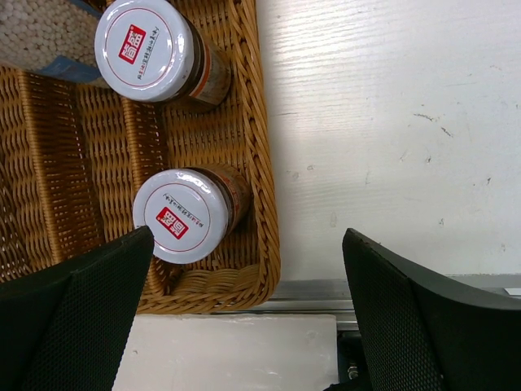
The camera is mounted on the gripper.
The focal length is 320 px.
The arm's lateral step to align the jaws with the wicker tray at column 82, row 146 is 16.7 cm left.
Measured from the camera, the wicker tray is 30.5 cm away.
Relative to the camera, the jar at column 155, row 57 sits at a depth of 18.8 cm.
With respect to the gripper tips, the lateral displacement of the jar at column 155, row 57 is 5.7 cm left.
